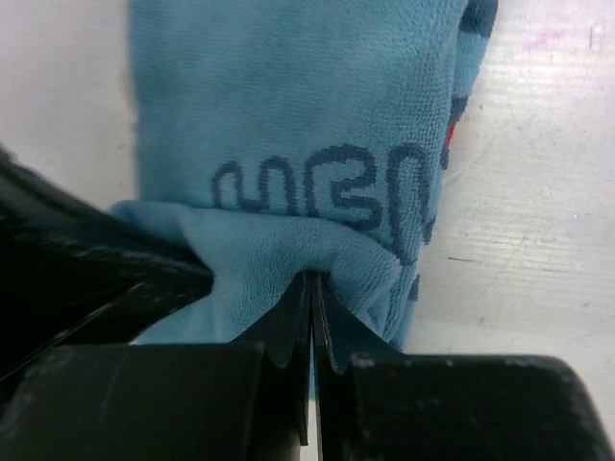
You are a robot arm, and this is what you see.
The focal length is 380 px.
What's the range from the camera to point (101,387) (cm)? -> about 3.2 centimeters
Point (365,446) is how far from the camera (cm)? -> about 3.0 centimeters
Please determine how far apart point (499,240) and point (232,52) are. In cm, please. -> about 12.5 centimeters
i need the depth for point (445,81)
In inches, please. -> about 4.5 inches
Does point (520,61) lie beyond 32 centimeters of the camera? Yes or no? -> no
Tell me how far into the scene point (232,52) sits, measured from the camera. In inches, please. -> about 5.3 inches
